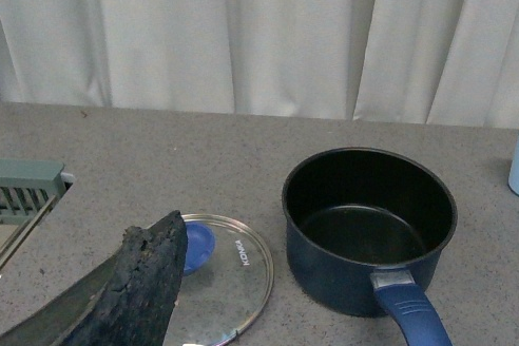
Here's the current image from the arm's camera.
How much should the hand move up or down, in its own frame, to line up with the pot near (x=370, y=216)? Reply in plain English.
The up/down move of the end effector in its own frame that lines it up with the pot near (x=370, y=216) is 0.25 meters down.

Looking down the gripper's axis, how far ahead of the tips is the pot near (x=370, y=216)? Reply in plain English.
The along-axis distance from the fingertips to the pot near (x=370, y=216) works out to 0.32 meters.

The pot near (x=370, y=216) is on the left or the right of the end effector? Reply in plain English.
The lateral correction needed for the pot near (x=370, y=216) is to the right.

